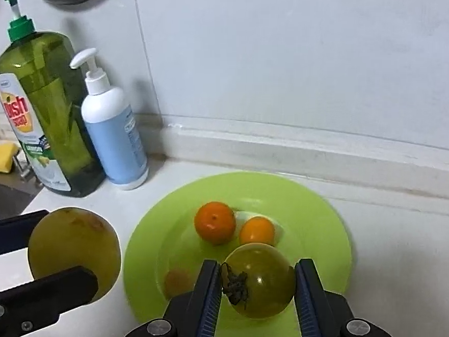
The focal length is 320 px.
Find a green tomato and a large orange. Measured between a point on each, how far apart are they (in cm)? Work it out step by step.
Green tomato: pixel (257, 275), depth ≈ 10.8 cm
Large orange: pixel (214, 223), depth ≈ 29.6 cm
Gap in the image plane ≈ 4.0 cm
Depth gap = 29.6 - 10.8 = 18.8 cm
Total distance = √(gap in the image plane² + depth gap²) = √(4.0² + 18.8²) = 19.2 cm
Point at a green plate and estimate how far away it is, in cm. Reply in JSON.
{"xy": [163, 241], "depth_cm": 31.2}
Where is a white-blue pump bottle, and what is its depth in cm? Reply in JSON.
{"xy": [106, 112], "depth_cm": 31.4}
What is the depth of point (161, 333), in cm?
7.4
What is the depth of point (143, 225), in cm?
32.1
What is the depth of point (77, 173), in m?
0.363
